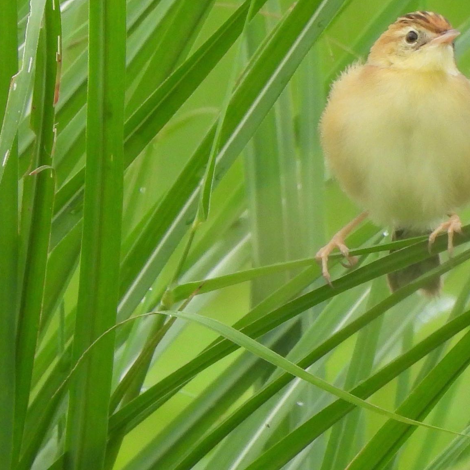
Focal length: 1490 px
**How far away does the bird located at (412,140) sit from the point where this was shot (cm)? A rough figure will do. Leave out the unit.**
34

